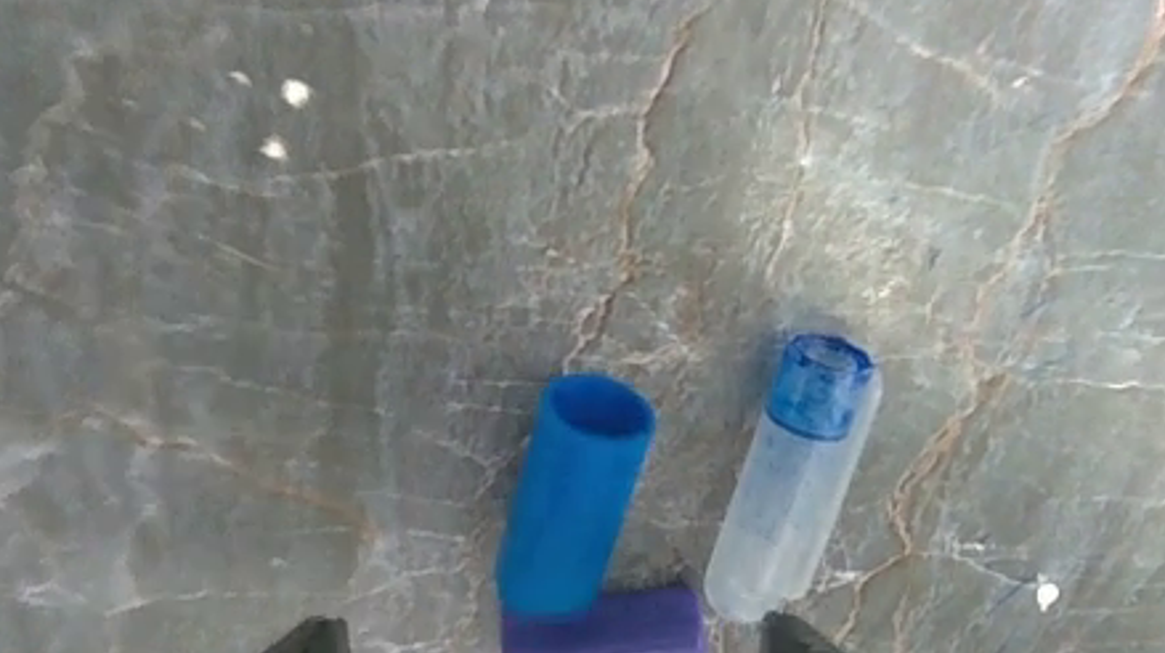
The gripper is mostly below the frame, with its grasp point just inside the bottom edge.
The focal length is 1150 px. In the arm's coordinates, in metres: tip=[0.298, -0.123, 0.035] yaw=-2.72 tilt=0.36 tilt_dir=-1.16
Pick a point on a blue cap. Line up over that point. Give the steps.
Blue cap: pixel (593, 426)
Spot straight below the gripper: (552, 591)
Error right in the image ≈ 0.006 m
Error up in the image ≈ 0.023 m
Image right, in the arm's axes = (cos(yaw), sin(yaw)) = (cos(-2.72), sin(-2.72)) = (-0.912, -0.409)
Image up, in the arm's axes = (-sin(yaw), cos(yaw)) = (0.409, -0.912)
Move = error right * image right + error up * image up = 0.006 * (-0.912, -0.409) + 0.023 * (0.409, -0.912) = (0.004, -0.023) m
New position = tip + move = (0.298, -0.123) + (0.004, -0.023) = (0.302, -0.146) m
Length of the move = sqrt(0.004^2 + (-0.023)^2) = 0.023 m
Lined up to begin with (within 0.02 m)? 0.023 >= 0.02, so no
